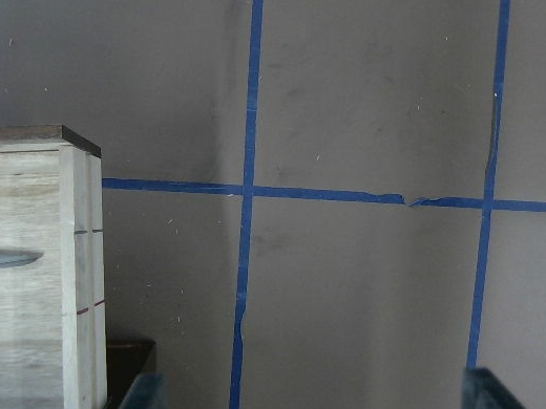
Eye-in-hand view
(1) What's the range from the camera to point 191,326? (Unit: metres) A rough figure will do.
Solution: 0.48
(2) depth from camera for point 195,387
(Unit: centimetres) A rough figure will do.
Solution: 49
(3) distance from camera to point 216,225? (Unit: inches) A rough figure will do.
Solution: 19
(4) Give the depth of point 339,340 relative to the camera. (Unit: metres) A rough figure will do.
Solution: 0.49
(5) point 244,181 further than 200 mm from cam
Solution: Yes.
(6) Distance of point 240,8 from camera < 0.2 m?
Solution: No.
